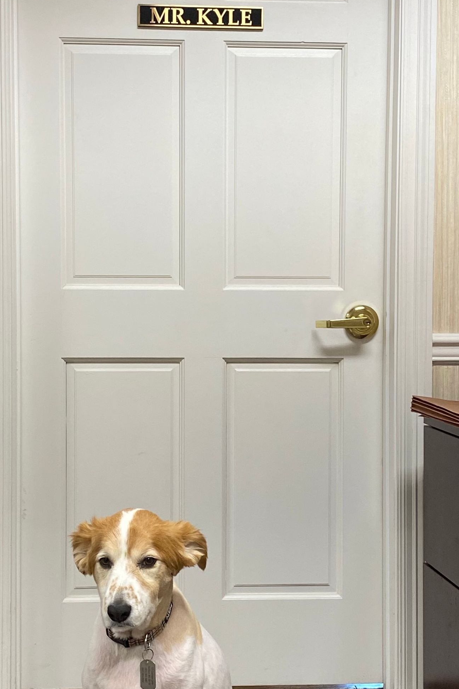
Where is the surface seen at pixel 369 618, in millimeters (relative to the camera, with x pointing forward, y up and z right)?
(2348, -820, 418)

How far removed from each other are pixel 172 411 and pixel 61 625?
70 cm

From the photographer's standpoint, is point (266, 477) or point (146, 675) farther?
point (266, 477)

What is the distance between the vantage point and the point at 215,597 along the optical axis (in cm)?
230

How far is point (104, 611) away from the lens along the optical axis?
4.21ft

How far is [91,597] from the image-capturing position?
7.42 feet

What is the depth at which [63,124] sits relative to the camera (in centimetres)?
228

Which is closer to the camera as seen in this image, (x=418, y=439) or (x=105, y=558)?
(x=105, y=558)

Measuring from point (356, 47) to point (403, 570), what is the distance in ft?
5.00

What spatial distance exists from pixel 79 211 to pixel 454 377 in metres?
1.19

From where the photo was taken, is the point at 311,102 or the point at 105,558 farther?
the point at 311,102

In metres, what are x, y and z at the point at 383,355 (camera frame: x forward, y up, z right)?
(2.36, -0.03, 0.45)

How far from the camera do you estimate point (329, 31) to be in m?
2.34

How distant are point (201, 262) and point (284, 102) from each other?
0.53 m

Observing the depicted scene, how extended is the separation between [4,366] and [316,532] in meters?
1.03

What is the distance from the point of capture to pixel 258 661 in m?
2.31

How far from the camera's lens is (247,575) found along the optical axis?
2313 millimetres

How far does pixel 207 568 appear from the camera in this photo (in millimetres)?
2303

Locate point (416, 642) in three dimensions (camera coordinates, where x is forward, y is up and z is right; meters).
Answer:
(2.28, -0.86, 0.54)

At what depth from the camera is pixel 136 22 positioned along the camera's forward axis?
2283 millimetres

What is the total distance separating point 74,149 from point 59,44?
0.98ft
